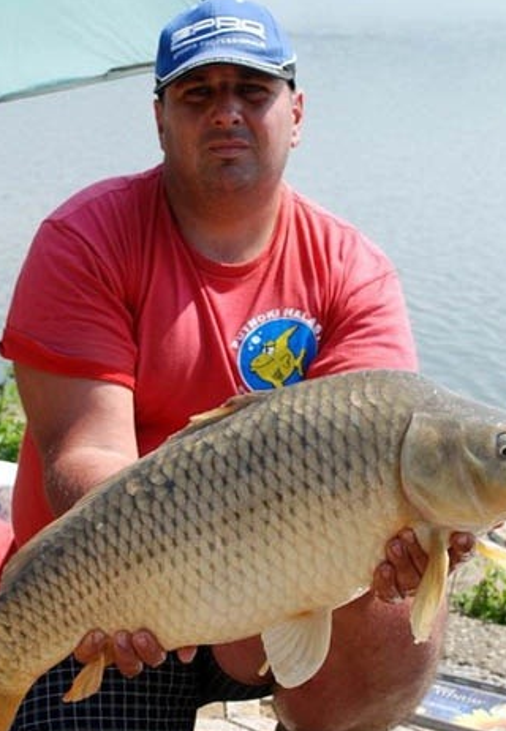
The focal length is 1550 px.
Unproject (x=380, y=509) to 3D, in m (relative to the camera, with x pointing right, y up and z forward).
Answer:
(0.15, -0.17, 1.87)

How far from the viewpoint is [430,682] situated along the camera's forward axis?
2518mm

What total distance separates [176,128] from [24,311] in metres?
0.41

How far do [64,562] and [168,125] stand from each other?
3.00ft

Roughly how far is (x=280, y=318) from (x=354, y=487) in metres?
0.67

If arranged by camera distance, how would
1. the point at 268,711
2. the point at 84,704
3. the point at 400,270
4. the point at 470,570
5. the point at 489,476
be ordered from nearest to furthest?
the point at 489,476, the point at 84,704, the point at 268,711, the point at 470,570, the point at 400,270

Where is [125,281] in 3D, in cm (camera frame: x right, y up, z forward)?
(-20, 13, 246)

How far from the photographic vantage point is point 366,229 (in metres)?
9.41

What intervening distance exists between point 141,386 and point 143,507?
1.72 ft

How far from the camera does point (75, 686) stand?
2.03 metres

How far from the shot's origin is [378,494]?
187cm

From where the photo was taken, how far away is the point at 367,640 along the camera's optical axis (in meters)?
2.36

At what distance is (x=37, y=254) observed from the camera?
96.1 inches

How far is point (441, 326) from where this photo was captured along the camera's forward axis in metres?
7.51

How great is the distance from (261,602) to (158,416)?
0.58 m

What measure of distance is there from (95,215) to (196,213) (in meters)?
0.17

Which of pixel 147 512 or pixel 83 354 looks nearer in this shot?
pixel 147 512

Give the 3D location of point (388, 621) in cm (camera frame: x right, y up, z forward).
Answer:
(21, -39, 237)

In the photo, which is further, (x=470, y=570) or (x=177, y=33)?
(x=470, y=570)

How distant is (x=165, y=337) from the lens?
7.99 ft

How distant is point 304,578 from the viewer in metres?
1.89

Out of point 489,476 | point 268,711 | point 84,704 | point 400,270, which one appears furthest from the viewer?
point 400,270

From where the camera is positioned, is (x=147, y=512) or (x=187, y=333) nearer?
(x=147, y=512)
